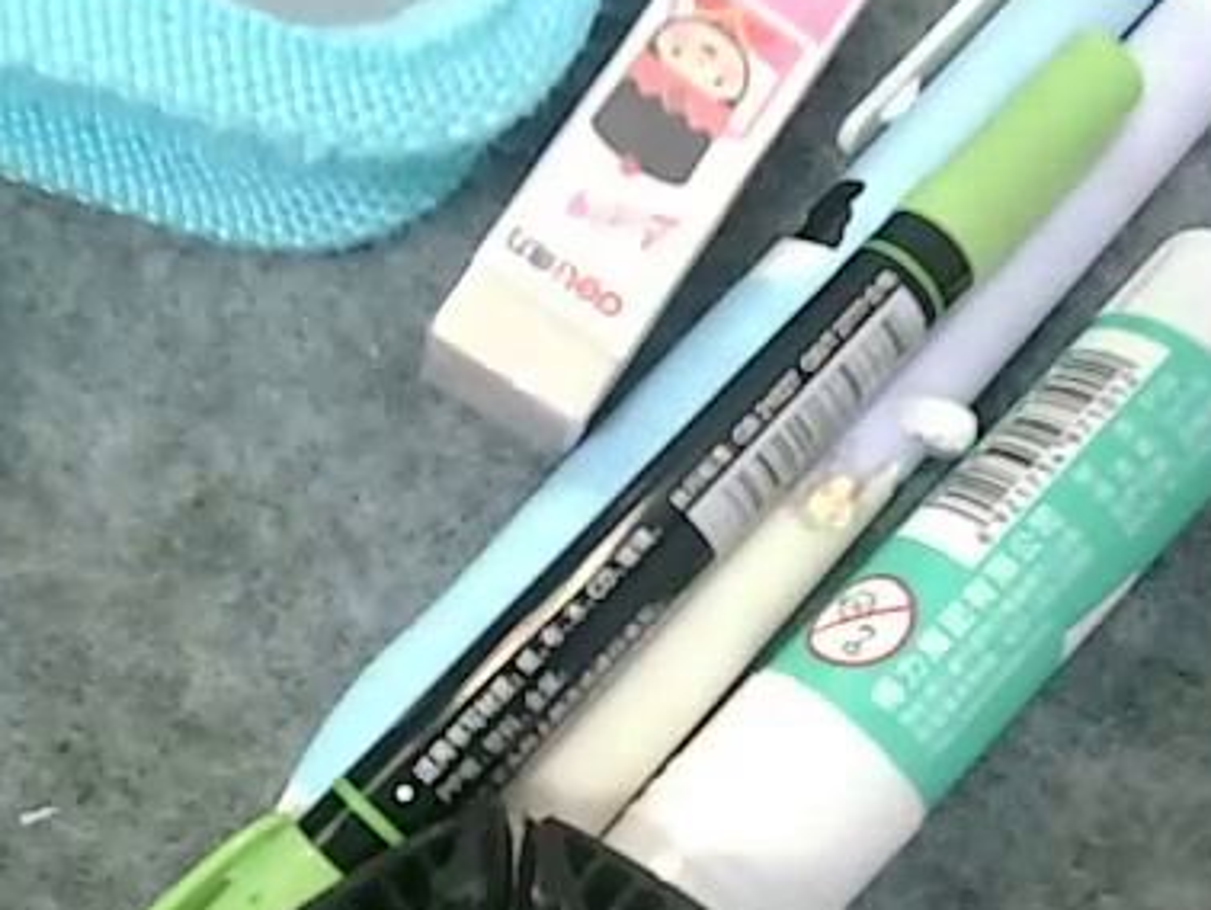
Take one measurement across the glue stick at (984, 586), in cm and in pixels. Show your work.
Actual size ≈ 1.9 cm
Opposite edges: (906, 516), (1066, 659)
Size in pixels = √((1066 − 906)² + (659 − 516)²) = 215 px
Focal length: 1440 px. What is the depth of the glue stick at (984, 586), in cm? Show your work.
Depth = focal length × actual size / size in pixels = 1440 × 1.9 / 215 = 12.7 cm
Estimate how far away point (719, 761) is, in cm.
12.5
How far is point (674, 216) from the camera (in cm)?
12.4
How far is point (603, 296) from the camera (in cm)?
12.3
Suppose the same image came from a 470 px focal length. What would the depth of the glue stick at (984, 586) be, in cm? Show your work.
Depth = focal length × actual size / size in pixels = 470 × 1.9 / 215 = 4.2 cm
